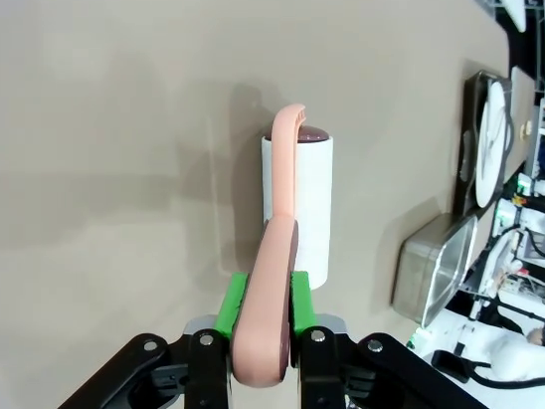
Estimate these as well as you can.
<question>From this vantage point, how far off is pixel (485,62)?
[A] 0.39 m
[B] 0.59 m
[C] 0.26 m
[D] 0.88 m</question>
<answer>B</answer>
<question>In terms of distance to the camera, which is greater: pixel (408,238) or pixel (181,107)?
[A] pixel (181,107)
[B] pixel (408,238)</question>
<answer>B</answer>
<question>Which is nearer to the camera, would you say: pixel (428,192) or pixel (356,216)?
[A] pixel (356,216)
[B] pixel (428,192)</question>
<answer>A</answer>
<question>If you measured straight from pixel (181,107) to pixel (428,192) with a ruler, what would you get?
[A] 1.08 m
[B] 0.23 m
[C] 0.65 m
[D] 0.39 m</question>
<answer>D</answer>
